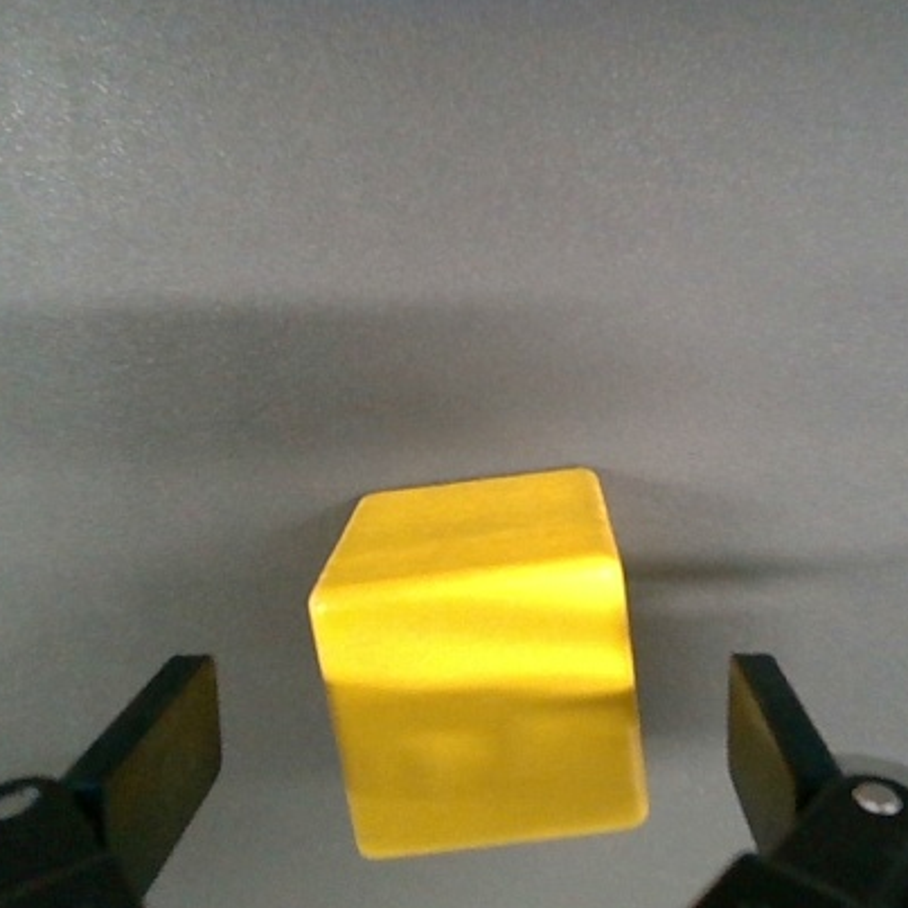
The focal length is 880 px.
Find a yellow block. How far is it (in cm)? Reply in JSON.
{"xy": [469, 600], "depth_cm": 13.2}
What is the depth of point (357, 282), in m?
0.173
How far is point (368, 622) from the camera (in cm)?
13.1
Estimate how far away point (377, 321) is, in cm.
17.5
